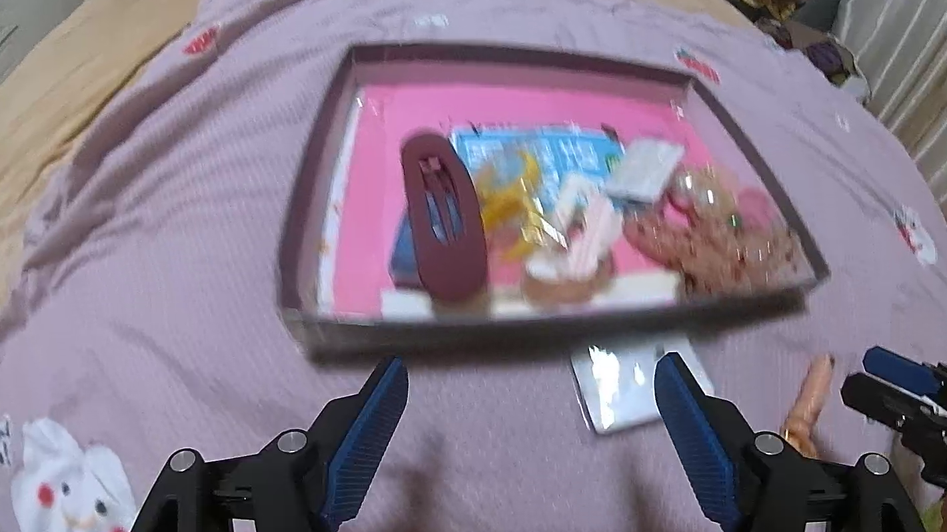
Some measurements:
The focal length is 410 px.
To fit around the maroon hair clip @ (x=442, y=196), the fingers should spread 0.03 m.
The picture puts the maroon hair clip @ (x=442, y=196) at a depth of 0.19 m.
